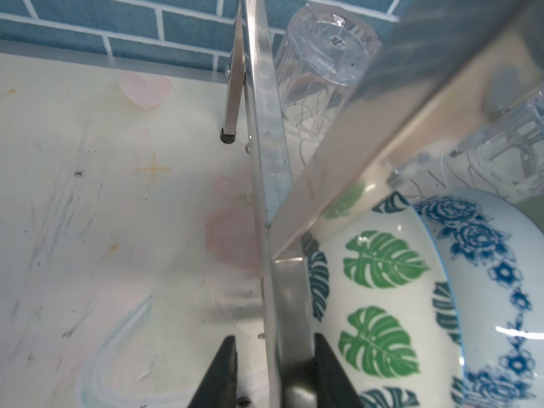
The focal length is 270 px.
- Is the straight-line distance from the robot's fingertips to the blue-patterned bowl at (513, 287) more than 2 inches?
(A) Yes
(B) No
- (A)
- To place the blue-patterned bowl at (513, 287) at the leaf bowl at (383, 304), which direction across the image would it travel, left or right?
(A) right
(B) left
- (B)
